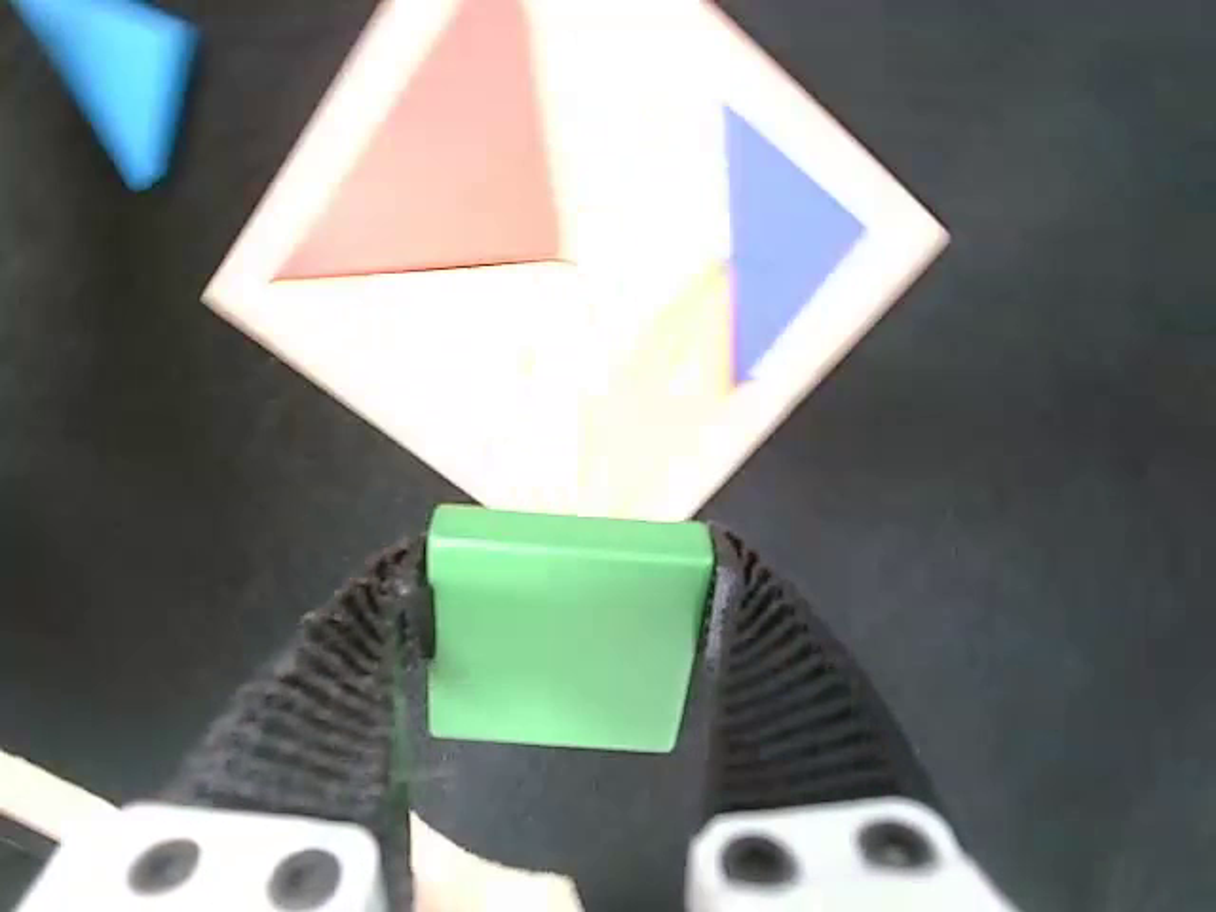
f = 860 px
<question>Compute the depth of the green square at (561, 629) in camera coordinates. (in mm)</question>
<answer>About 126 millimeters.</answer>
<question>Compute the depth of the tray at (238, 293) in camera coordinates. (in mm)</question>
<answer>About 207 millimeters.</answer>
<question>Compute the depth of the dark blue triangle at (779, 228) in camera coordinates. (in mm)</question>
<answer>About 203 millimeters.</answer>
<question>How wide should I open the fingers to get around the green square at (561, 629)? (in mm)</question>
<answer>About 38 millimeters.</answer>
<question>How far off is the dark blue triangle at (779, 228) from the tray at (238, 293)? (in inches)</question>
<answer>About 5 inches.</answer>
